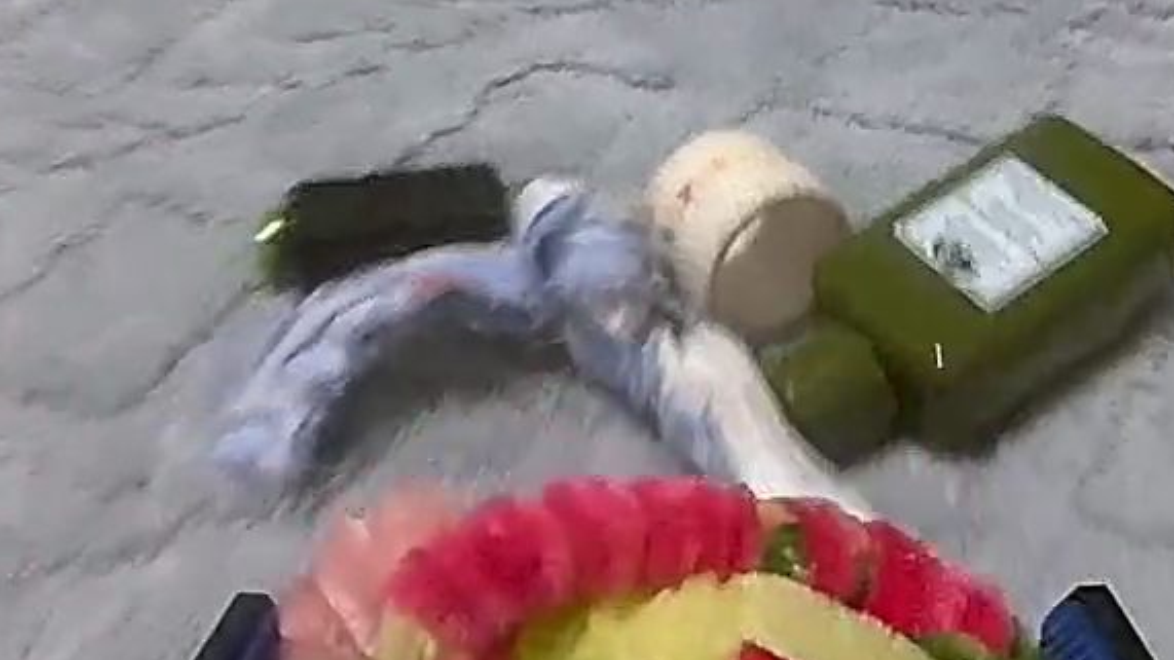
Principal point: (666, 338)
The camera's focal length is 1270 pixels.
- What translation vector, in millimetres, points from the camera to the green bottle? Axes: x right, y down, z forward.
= (52, -3, 211)
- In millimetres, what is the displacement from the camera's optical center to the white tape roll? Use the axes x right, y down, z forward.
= (12, -10, 218)
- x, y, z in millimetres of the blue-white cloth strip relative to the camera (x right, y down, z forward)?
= (-14, -3, 211)
